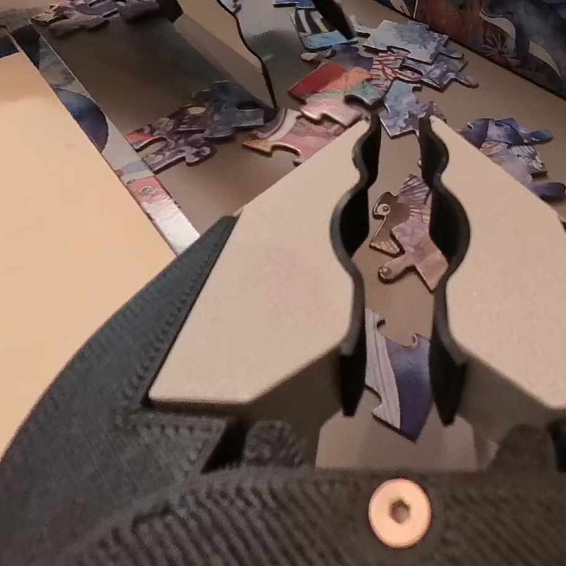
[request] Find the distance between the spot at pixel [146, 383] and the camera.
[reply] 7.7 centimeters.
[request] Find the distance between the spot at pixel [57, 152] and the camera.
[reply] 27.8 centimeters.
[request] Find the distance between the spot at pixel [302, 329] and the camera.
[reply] 7.8 centimeters.
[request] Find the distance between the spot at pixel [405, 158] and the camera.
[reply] 24.4 centimeters.
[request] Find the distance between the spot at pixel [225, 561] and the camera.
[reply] 5.6 centimeters.
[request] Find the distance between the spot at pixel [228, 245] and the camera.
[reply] 9.4 centimeters.
